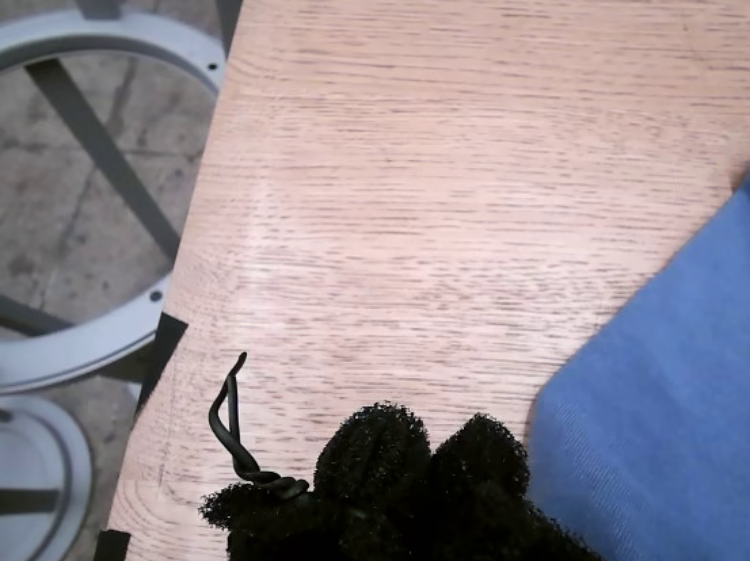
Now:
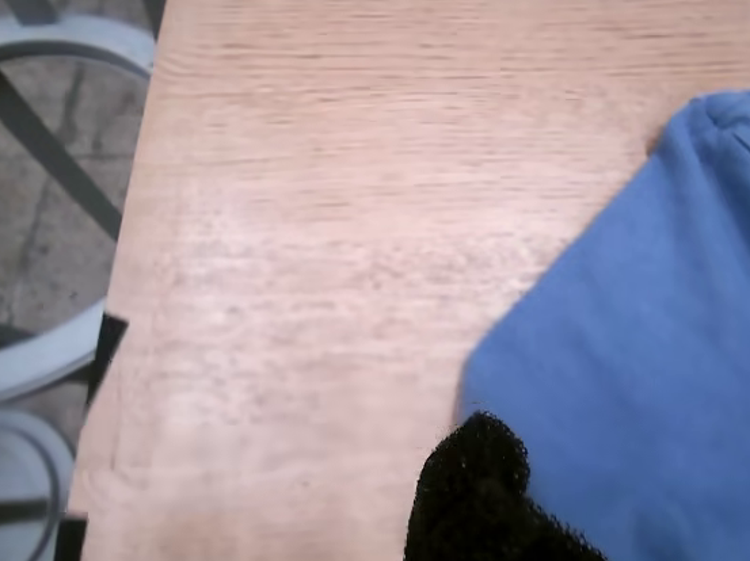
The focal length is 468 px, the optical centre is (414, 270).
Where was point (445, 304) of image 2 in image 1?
[514, 332]
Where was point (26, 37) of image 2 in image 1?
[88, 30]
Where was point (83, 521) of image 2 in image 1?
[125, 534]
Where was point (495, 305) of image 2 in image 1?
[568, 338]
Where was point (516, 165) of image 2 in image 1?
[592, 191]
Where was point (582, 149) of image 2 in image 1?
[663, 179]
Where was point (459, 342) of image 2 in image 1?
[528, 375]
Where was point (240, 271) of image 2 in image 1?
[303, 280]
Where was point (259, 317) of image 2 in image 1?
[320, 330]
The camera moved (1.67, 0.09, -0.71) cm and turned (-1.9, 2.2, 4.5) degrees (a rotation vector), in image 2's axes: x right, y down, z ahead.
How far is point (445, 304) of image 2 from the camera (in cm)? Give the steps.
Same point in image 1: (514, 332)
Lens distortion: small
Without the rotation = (514, 332) rotated by (1.9, -2.2, -4.5) degrees = (499, 309)
Parallax in x = 499 - 445 = 54 px
Pixels from centre = 499 - 414 = 85 px
Depth = (focal length * move right - pixels from centre * move ahead) / parallax = (468 * 1.67 - 85 * (-0.71)) / 54 = (781.56 - (-60.35)) / 54 = 841.91 / 54 = 15.6 cm
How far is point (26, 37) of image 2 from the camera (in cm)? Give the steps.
Same point in image 1: (88, 30)
Lens distortion: small
Without the rotation = (88, 30) rotated by (1.9, -2.2, -4.5) degrees = (35, 31)
Parallax in x = 35 - 26 = 9 px, too small to triangulate
Depth by eye: about 45.6 cm
